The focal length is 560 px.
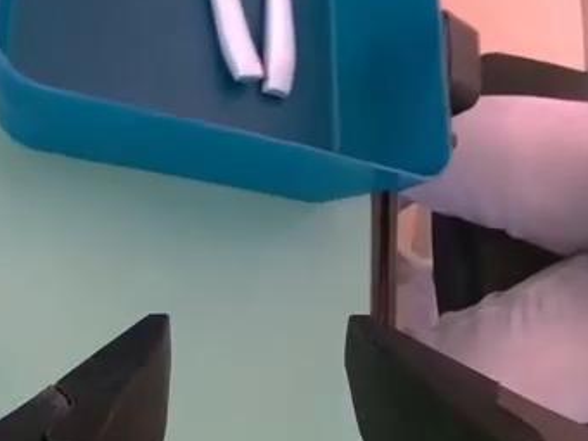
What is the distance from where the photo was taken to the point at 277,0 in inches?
11.53

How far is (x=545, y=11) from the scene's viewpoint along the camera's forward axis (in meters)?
2.031

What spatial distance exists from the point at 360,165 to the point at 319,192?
4.2cm

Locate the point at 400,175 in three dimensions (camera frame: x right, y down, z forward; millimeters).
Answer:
(42, -18, 241)

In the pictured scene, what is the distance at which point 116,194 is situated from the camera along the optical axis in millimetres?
229

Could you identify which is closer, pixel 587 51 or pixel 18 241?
pixel 18 241

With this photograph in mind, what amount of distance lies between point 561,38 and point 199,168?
2.115 metres

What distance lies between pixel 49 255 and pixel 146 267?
40 mm

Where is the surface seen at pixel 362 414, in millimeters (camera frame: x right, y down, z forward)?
(12, 34, 99)

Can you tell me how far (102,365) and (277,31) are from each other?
24.1cm

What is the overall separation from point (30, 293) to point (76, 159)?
0.058m

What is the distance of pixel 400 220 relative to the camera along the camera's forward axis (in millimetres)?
323

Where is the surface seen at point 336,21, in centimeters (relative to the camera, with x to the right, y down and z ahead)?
(2.2, -11.1, 32.3)

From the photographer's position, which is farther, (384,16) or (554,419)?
(384,16)

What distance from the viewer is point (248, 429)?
0.788 ft

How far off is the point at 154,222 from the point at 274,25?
0.400ft

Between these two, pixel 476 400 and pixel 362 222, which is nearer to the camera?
pixel 476 400

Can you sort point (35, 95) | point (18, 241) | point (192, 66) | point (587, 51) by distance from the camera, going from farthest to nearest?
point (587, 51), point (192, 66), point (18, 241), point (35, 95)

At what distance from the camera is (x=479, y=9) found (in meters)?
1.830

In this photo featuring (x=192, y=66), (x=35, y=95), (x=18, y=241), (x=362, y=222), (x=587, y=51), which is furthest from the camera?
(x=587, y=51)

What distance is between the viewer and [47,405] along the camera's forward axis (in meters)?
0.064

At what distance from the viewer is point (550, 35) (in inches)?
79.29

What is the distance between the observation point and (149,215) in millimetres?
235
